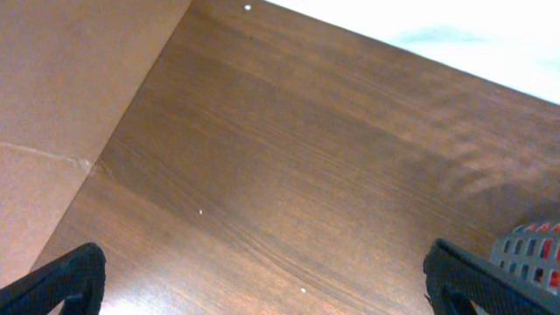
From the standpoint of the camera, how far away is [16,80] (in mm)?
349

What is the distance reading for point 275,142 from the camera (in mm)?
478

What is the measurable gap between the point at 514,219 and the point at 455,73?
24.4 centimetres

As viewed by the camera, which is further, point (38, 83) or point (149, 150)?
point (149, 150)

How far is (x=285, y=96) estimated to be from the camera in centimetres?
49.4

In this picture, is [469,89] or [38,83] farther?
[469,89]

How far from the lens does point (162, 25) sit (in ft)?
1.703

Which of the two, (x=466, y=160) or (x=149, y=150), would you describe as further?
(x=149, y=150)

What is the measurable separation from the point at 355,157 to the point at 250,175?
0.569ft

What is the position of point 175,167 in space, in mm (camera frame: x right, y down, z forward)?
(-182, 16, 488)

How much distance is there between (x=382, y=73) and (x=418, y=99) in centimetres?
7.4

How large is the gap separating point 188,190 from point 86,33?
0.274 m

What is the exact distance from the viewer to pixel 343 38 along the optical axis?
0.506 meters

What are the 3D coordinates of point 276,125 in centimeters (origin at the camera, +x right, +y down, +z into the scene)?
(-0.7, -5.6, 48.5)

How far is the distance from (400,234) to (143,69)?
524mm

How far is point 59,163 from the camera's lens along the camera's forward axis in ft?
1.469

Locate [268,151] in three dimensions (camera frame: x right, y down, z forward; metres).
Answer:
(-0.022, -0.011, 0.476)

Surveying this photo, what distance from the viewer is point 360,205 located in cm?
44.2

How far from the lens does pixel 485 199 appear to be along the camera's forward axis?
16.73 inches

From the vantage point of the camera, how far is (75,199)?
49.7 cm

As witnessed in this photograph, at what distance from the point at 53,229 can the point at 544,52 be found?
0.796m
